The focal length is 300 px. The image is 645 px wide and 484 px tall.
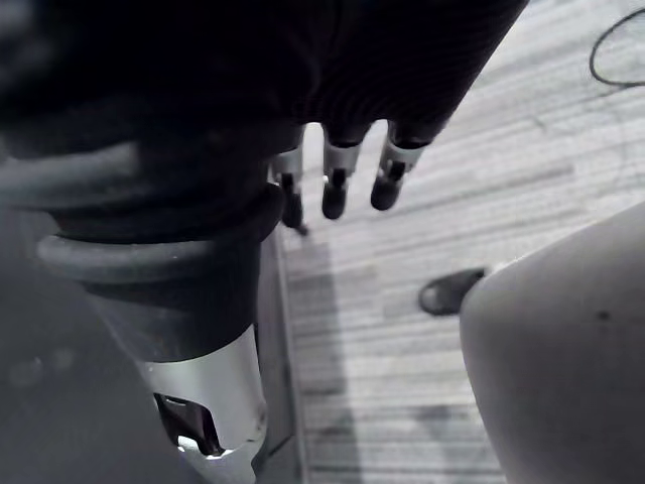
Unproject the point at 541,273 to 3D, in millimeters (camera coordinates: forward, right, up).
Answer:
(117, 88, -8)

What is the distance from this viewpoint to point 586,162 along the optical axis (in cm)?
48.6

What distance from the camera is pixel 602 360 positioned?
0.093 metres

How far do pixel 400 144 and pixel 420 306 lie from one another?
1.558 ft

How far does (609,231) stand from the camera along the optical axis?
103mm

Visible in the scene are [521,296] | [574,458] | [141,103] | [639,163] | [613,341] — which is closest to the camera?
[141,103]

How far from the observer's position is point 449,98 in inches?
3.47

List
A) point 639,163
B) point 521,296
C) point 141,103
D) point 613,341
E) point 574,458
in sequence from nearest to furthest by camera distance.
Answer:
point 141,103 < point 613,341 < point 521,296 < point 574,458 < point 639,163

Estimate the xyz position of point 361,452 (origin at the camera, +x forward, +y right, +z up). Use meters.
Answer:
(0.552, 0.090, -0.359)

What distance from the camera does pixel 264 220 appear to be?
62 mm

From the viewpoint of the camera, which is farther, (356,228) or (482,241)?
(356,228)

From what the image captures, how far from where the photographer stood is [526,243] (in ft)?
1.637

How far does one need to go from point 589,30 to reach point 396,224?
467 mm

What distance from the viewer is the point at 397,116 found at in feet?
0.307

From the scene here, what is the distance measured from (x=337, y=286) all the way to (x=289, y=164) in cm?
49.1

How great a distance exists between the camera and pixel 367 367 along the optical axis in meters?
0.570

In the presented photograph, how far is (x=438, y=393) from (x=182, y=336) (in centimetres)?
56.5

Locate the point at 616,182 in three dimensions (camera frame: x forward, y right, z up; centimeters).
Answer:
(46.7, 47.5, 11.2)

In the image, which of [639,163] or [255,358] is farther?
[639,163]

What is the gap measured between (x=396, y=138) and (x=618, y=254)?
0.081m

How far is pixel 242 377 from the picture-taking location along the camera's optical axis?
7.6 centimetres

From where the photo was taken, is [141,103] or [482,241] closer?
[141,103]
